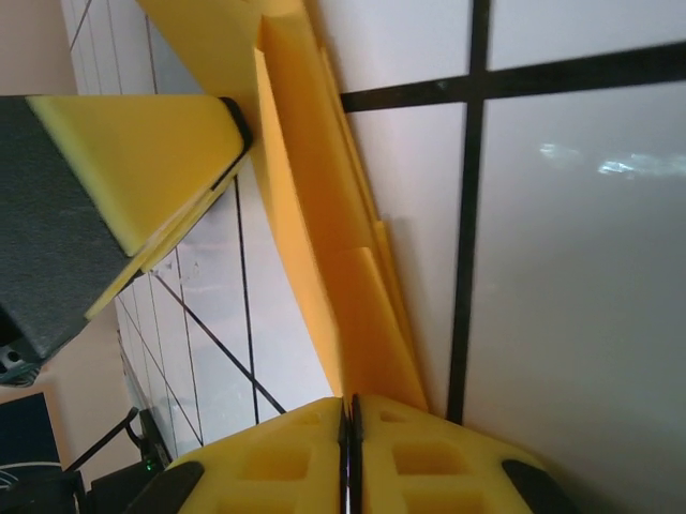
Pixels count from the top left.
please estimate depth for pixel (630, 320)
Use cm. 5 centimeters
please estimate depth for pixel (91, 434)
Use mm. 682 millimeters
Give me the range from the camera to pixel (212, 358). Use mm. 217 millimeters
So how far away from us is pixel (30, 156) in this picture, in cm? 8 centimeters
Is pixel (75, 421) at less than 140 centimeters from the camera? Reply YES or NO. YES
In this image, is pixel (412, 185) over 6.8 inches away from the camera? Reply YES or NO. NO
